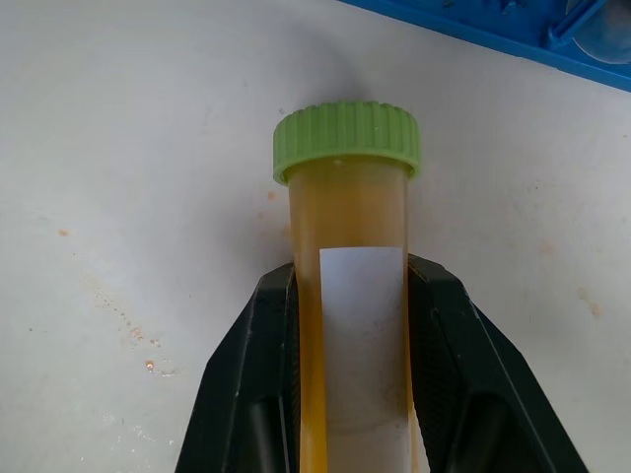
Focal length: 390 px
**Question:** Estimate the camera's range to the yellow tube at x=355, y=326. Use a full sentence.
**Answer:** Along the camera's viewing axis, the yellow tube at x=355, y=326 is 8.0 centimeters out.

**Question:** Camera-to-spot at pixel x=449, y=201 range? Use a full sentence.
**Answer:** Judging by eye, the spot at pixel x=449, y=201 is 11.3 centimeters from the camera.

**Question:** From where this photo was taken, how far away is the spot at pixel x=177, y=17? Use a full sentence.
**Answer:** Measured from the camera, the spot at pixel x=177, y=17 is 11.3 centimeters away.

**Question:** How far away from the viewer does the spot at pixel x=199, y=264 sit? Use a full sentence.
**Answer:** From the lens, the spot at pixel x=199, y=264 is about 10.9 centimeters away.

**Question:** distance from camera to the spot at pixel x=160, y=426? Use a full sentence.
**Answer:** The distance between the lens and the spot at pixel x=160, y=426 is 10.7 centimeters.

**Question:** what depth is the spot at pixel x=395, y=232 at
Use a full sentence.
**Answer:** From the viewpoint of this photo, the spot at pixel x=395, y=232 is 8.5 centimeters away.

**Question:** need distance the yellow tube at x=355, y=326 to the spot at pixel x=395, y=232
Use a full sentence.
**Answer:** A string stretched from the yellow tube at x=355, y=326 to the spot at pixel x=395, y=232 would measure 2.2 centimeters.

